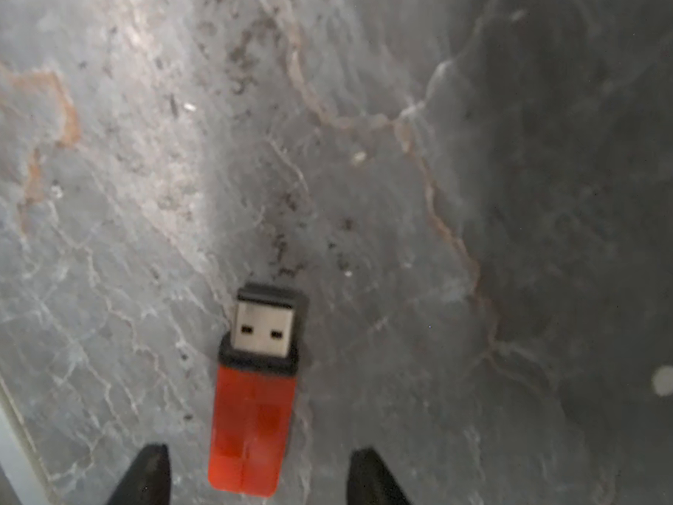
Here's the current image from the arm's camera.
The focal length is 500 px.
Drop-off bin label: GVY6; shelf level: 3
Does the red USB drive at (256,410) stretch wider than 0.007 metres?
yep
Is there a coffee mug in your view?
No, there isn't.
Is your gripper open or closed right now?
My gripper is open.
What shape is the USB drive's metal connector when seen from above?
Roughly rectangular
what is distance of the red USB drive at (256,410) to the camera
No need to be exact.
0.11 metres
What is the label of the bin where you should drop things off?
GVY6
